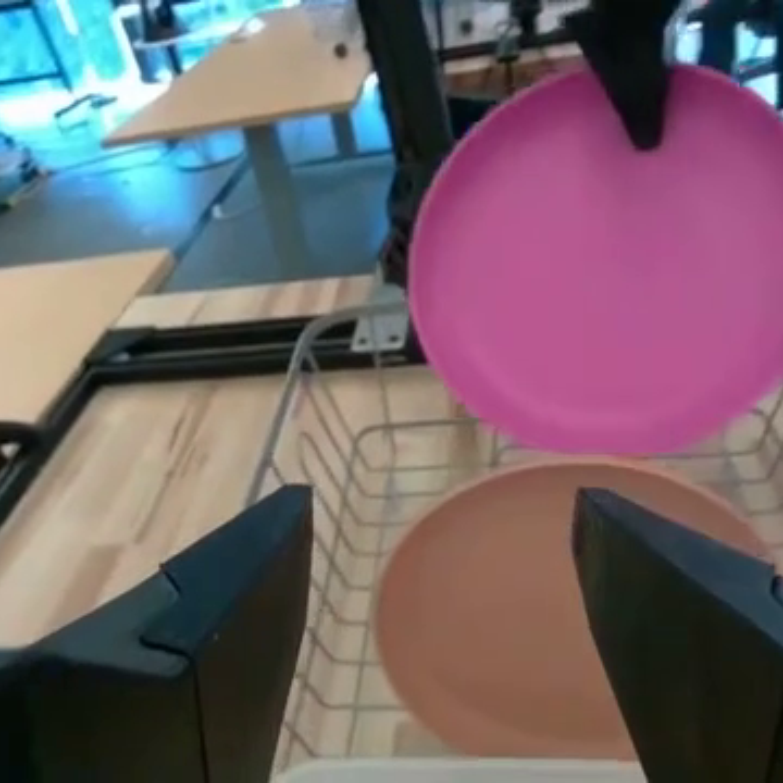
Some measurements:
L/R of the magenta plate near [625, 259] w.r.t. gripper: right
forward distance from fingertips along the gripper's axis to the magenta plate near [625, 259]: 10.3 in
